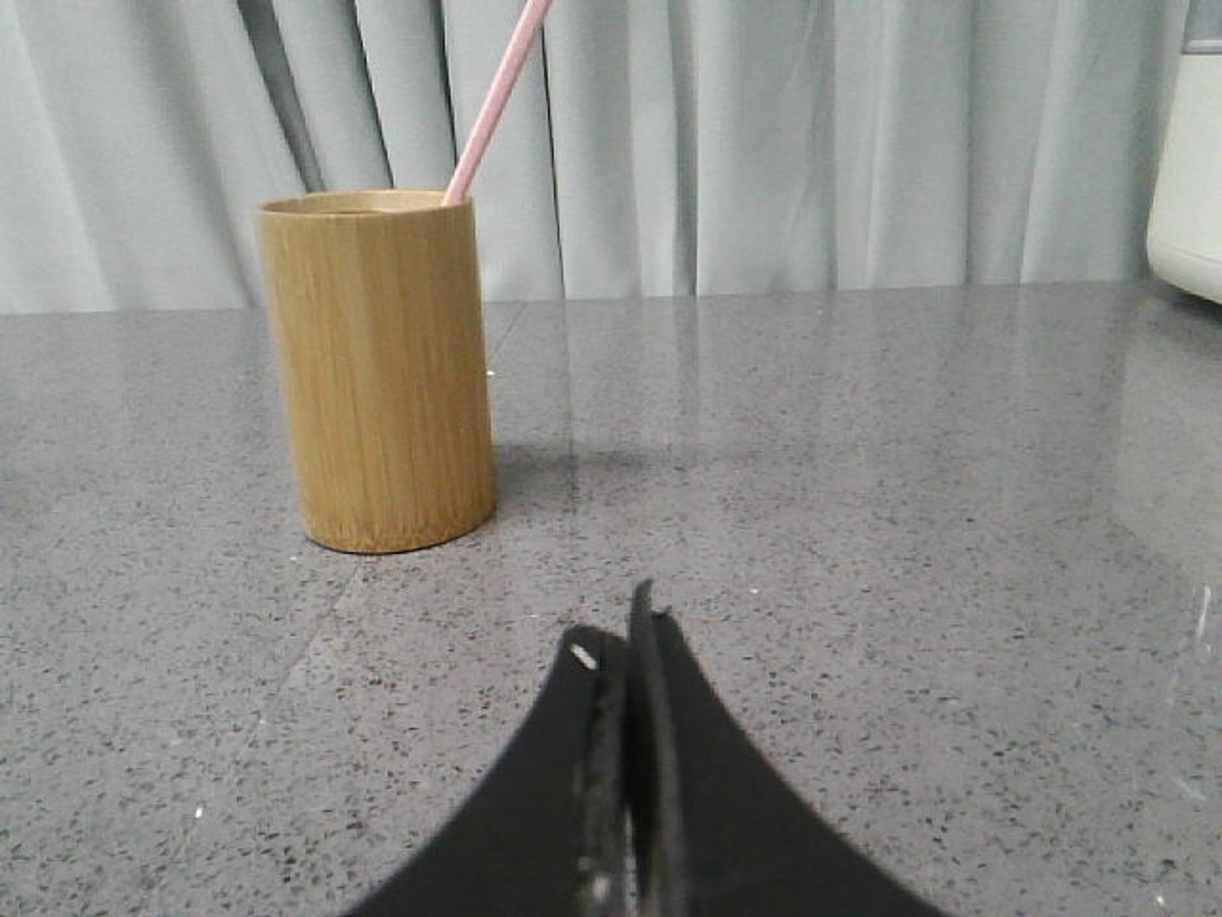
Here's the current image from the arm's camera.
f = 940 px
1. The taller bamboo holder — how wide is it in reality?
76 millimetres
2. How big is the taller bamboo holder along its longest side?
150 millimetres
3. What distance separates the pale pink chopstick from the camera?
348 millimetres
4. How far off is the taller bamboo holder from whoever took this picture?
341 millimetres
